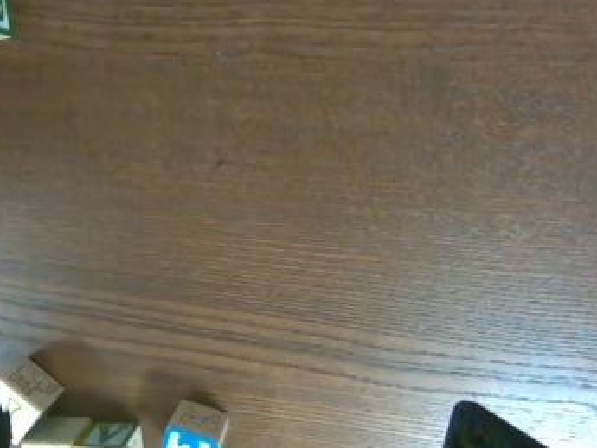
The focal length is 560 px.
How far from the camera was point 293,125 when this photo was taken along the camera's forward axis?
29.2cm

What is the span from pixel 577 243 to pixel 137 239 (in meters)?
0.226

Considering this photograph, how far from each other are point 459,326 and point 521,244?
52 mm

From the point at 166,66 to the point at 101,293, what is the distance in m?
0.132

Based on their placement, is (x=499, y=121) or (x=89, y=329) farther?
(x=89, y=329)

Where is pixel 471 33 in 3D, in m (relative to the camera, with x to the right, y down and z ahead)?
(0.082, -0.092, 0.282)

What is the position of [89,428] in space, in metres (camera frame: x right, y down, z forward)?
(-0.122, 0.120, 0.314)

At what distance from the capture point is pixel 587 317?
0.301 meters

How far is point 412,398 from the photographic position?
0.312 m

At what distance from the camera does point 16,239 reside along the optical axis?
0.309m

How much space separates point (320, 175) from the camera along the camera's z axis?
29.5 cm

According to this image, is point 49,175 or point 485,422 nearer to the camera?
point 485,422

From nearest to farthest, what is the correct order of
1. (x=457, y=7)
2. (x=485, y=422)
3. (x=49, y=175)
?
(x=485, y=422) < (x=457, y=7) < (x=49, y=175)

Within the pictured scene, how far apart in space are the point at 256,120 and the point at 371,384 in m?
0.155

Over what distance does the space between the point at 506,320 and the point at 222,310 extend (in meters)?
0.148

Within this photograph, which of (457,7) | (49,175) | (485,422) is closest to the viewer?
(485,422)

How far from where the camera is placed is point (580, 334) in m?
0.302

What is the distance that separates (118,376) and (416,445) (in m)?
0.171

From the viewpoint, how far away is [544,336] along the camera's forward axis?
0.303 metres

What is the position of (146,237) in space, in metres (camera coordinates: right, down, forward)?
(-0.085, 0.008, 0.305)

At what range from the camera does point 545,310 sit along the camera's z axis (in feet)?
0.988

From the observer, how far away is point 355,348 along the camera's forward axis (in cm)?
30.9
